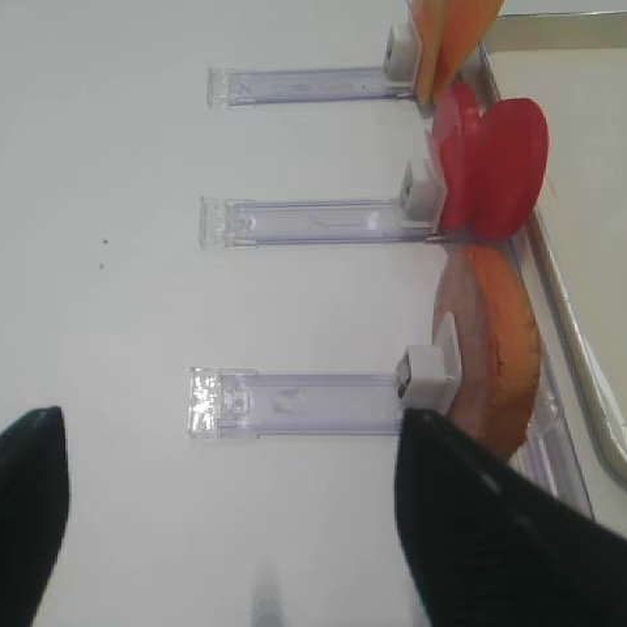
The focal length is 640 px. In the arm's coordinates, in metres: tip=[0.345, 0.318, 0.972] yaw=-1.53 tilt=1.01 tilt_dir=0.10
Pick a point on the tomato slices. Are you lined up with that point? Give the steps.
Tomato slices: pixel (491, 163)
Where the gripper would land, going straight down: (272, 619)
Offset right in the image ≈ 0.130 m
Offset up in the image ≈ 0.205 m
Image right, in the arm's axes = (cos(yaw), sin(yaw)) = (cos(-1.53), sin(-1.53)) = (0.041, -0.999)
Image up, in the arm's axes = (-sin(yaw), cos(yaw)) = (0.999, 0.041)
Move = offset right * image right + offset up * image up = 0.130 * (0.041, -0.999) + 0.205 * (0.999, 0.041) = (0.210, -0.121) m
Target = tip + move = (0.345, 0.318) + (0.210, -0.121) = (0.555, 0.197) m
Length of the move = sqrt(0.210^2 + (-0.121)^2) = 0.242 m
Lined up (within 0.02 m)? 0.242 >= 0.02, so no
